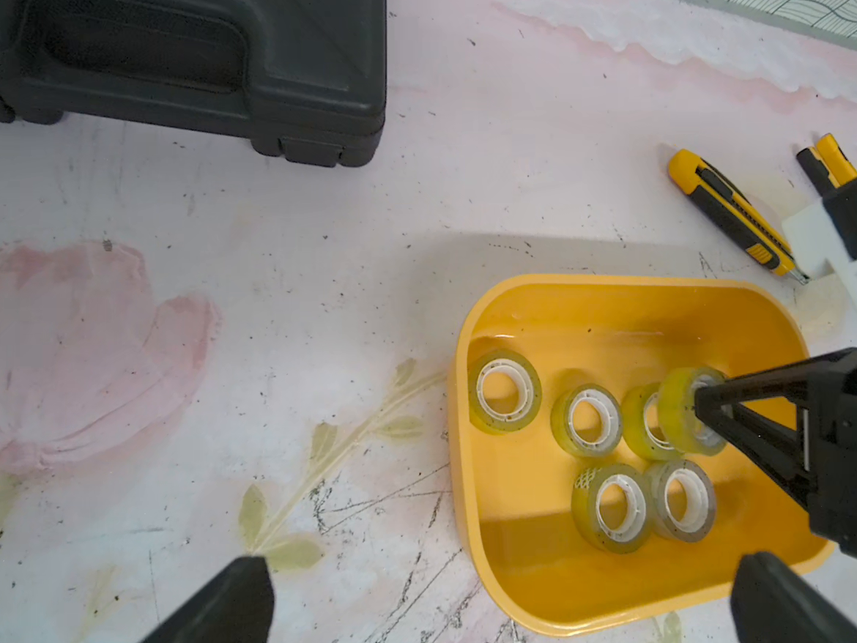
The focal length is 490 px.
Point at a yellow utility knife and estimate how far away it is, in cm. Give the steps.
Location: (729, 211)
Opposite edges: (673, 156), (793, 269)
Size in the image = √((793 - 673)² + (269 - 156)²) = 165 px
Physical size ≈ 13.7 cm
Depth = focal length × physical size / size in the image = 490 × 13.7 / 165 = 40.7 cm
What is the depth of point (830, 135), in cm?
49.3
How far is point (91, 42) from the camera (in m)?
0.25
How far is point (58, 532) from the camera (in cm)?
21.8
